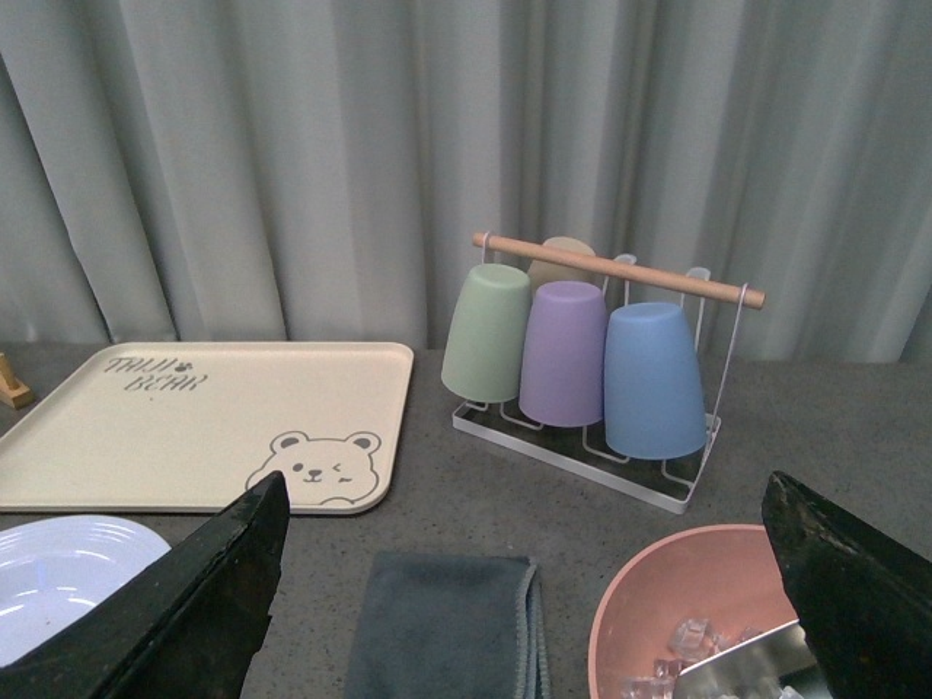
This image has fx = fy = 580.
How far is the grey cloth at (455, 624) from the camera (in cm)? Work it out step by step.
True span ≈ 12.2 cm
Edges: (357, 624), (542, 624)
Span in the image = 542 - 357 = 185 px
Depth = focal length × true span / span in the image = 580 × 12.2 / 185 = 38.2 cm
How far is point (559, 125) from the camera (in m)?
0.624
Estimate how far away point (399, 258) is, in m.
0.671
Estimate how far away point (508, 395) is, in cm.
51.7
